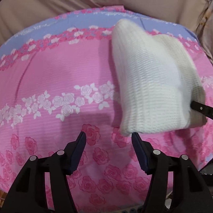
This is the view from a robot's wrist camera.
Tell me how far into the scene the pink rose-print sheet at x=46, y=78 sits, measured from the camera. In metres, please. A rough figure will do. 0.21
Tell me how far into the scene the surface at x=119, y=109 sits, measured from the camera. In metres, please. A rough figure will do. 0.19
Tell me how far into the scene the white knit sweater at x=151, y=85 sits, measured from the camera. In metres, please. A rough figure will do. 0.13
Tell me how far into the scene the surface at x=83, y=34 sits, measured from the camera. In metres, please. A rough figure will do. 0.28
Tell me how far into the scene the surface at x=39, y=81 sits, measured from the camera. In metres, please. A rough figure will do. 0.20
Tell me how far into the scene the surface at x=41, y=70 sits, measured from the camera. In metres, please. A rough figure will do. 0.22
